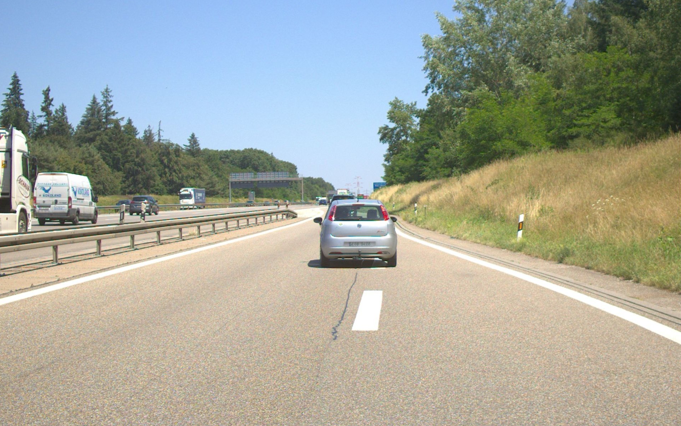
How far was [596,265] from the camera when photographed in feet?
83.4

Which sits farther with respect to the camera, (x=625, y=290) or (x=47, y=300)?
(x=625, y=290)

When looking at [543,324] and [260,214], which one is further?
[260,214]

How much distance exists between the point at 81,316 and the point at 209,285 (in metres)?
5.26

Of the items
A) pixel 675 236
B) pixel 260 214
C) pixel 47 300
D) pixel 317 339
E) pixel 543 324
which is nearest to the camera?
pixel 317 339

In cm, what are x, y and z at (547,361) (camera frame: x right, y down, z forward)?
(195, 139, 1157)

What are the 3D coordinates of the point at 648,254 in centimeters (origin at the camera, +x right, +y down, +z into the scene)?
(641, 85, 2546)

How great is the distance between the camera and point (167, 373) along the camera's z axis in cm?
1069

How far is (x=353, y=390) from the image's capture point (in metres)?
9.83

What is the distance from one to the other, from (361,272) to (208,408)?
1604cm

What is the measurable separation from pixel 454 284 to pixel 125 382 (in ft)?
39.6

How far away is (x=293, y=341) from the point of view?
13.1 metres

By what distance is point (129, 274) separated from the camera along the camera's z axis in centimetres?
2403

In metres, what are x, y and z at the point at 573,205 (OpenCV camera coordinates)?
(7.44, -0.24, 39.11)

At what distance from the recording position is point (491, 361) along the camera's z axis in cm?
1158

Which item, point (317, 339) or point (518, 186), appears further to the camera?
point (518, 186)

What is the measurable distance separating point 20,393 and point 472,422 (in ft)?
11.7

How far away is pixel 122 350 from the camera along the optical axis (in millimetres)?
12267

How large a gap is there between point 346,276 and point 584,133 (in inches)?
2291

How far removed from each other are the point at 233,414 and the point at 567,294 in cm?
1190

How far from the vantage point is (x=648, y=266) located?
22517 millimetres

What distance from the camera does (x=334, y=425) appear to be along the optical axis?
8272mm

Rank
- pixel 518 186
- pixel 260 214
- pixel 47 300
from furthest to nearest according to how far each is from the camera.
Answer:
pixel 260 214
pixel 518 186
pixel 47 300
